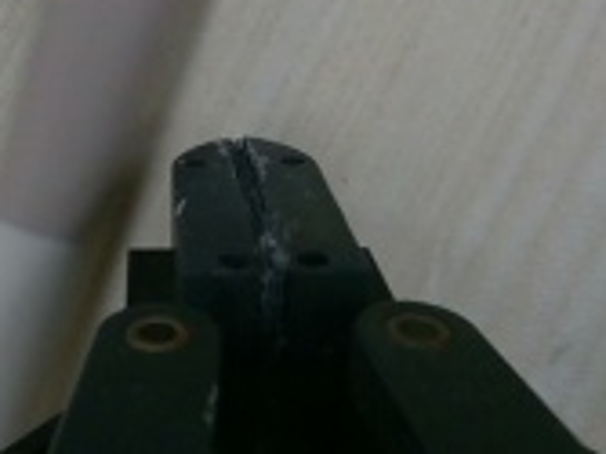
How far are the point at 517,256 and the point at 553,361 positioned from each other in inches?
0.66

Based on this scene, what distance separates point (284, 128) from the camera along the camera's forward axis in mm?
123

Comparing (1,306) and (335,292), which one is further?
(1,306)

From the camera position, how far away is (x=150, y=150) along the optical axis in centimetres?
11.9

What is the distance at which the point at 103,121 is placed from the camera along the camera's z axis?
11.8cm

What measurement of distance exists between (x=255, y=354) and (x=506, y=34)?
7.5 cm

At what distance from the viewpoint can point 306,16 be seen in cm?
12.3

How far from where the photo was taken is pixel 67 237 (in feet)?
0.39

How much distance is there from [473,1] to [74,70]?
6.4 cm

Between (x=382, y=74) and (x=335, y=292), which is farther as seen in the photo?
(x=382, y=74)

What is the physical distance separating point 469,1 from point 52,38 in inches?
2.60

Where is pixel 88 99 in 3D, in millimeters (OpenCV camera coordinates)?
(-33, -20, 118)

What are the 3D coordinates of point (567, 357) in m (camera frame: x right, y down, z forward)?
(0.039, 0.019, 0.130)

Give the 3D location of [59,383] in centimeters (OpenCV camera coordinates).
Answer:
(-3.7, 2.3, 11.6)

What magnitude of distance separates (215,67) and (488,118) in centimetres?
4.3

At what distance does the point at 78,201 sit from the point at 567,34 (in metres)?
0.08

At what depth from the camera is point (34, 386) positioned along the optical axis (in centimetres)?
11.7

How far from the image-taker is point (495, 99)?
0.419 ft

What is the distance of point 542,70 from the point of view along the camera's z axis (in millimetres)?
129

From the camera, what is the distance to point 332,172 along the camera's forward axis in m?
0.12

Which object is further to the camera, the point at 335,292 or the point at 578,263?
the point at 578,263
